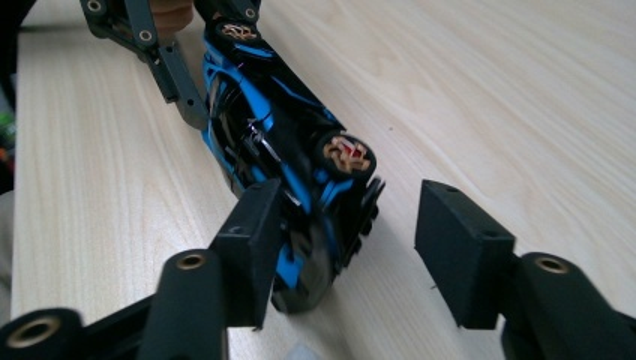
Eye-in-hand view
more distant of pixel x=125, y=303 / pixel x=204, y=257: pixel x=125, y=303
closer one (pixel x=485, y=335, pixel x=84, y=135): pixel x=485, y=335
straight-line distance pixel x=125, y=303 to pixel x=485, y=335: 6.2in
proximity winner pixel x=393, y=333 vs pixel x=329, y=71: pixel x=393, y=333
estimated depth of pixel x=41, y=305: 5.9in
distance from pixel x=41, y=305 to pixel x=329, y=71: 8.3in
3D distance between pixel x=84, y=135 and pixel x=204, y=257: 7.7in
